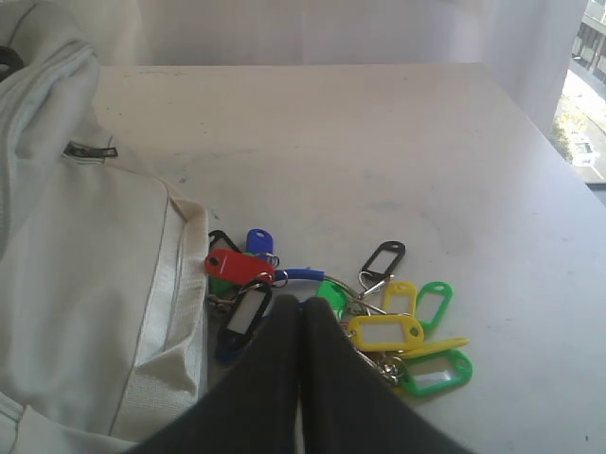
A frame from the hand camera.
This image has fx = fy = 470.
(1) How much extra distance from the camera does the table seen at <331, 142> have compared with the bag seen at <86, 285> in millimeters? A rough figure will do. Don't use digits.
Solution: two hundred forty millimetres
(2) How much extra distance from the camera does point <167, 214> have compared with point <311, 350> in millimeters? A rough figure will do. Don't use digits.
Solution: two hundred fifty-two millimetres
(3) How much extra distance from the camera does point <402, 262> have compared with point <205, 340> in millimeters? A rough figure will do. Don't use digits.
Solution: sixty-three millimetres
